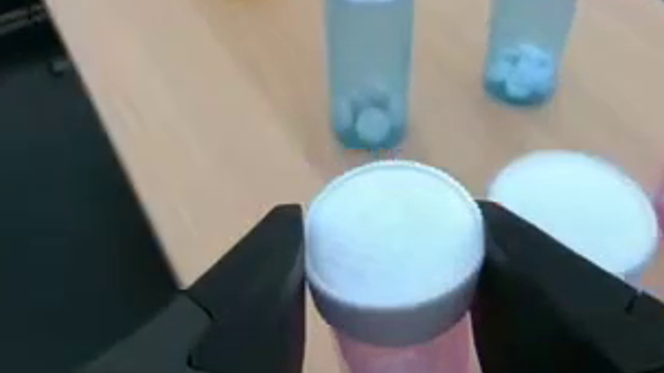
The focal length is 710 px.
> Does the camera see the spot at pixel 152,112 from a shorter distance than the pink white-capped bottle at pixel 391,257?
no
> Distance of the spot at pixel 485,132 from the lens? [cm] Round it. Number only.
22
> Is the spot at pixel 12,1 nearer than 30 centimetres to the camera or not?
no
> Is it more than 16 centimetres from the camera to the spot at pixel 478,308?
no
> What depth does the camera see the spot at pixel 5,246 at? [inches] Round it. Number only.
15
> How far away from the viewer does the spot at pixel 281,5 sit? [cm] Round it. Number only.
26
